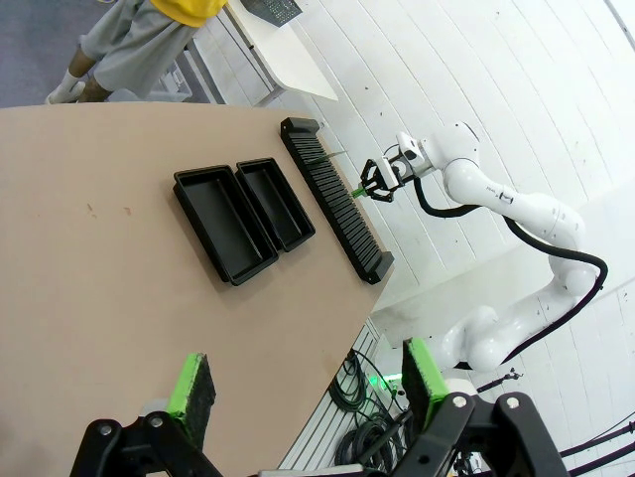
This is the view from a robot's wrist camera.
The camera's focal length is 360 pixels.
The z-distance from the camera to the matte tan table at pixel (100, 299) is 0.35 metres.
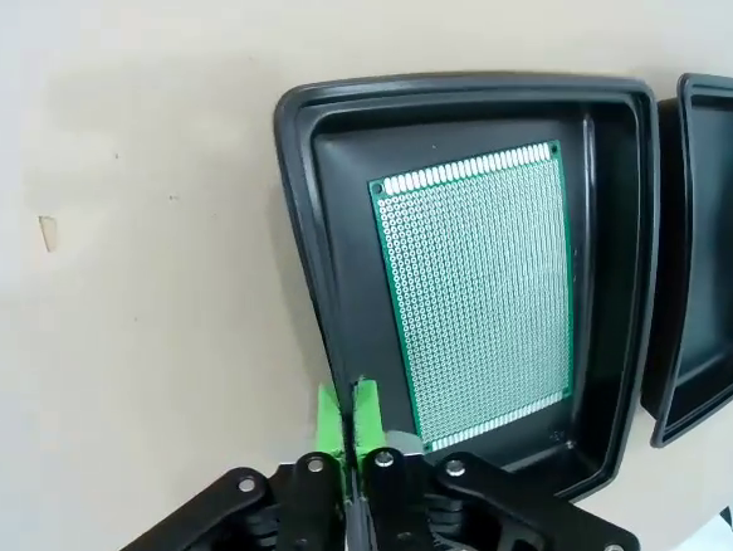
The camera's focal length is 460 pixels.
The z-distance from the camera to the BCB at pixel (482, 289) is 0.17 metres.
